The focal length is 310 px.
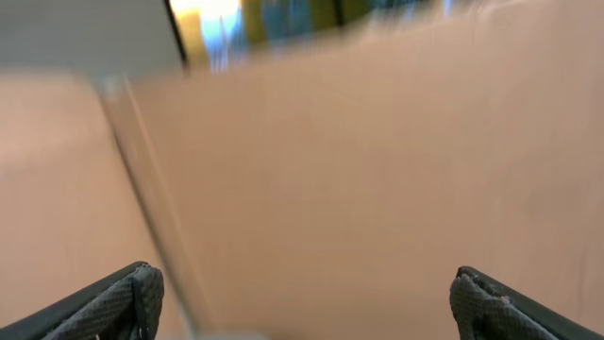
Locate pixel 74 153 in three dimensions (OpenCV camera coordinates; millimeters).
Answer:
(-465, -35, 617)

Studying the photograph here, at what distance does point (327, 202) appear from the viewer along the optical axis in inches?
23.70

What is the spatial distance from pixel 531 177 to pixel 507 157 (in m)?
0.053

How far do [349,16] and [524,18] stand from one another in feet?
6.040

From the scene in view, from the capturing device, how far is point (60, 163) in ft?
1.943

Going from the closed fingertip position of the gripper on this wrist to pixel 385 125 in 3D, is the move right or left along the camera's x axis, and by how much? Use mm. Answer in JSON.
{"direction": "right", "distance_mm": 144}

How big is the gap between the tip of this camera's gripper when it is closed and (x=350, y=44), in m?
0.481

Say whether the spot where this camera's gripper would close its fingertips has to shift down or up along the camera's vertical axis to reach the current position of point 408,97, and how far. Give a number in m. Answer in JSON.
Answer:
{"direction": "up", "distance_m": 0.155}

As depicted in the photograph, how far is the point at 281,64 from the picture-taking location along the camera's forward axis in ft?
1.783

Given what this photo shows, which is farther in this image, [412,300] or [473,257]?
[412,300]

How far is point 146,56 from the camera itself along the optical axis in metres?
2.199

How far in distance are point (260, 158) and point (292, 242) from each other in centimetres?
19.1

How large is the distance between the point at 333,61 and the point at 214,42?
6.813ft

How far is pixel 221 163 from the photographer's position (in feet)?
2.102

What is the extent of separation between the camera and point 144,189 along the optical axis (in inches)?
28.29

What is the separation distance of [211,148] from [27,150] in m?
0.318

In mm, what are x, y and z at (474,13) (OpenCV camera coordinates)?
(255, -234, 452)

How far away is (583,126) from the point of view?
465mm

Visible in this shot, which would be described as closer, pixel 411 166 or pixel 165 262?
pixel 411 166

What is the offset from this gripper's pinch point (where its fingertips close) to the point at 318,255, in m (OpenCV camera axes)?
(0.034, 0.143, 0.548)

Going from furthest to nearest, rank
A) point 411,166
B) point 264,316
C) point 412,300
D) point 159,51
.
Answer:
point 159,51, point 264,316, point 412,300, point 411,166

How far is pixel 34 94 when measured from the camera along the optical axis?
0.562 m

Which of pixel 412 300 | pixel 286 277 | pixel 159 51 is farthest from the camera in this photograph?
pixel 159 51

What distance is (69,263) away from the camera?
0.588 m

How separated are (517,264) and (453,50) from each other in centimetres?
39.9

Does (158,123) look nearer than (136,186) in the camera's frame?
Yes

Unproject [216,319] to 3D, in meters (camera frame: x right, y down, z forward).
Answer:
(-0.225, 0.387, 0.795)
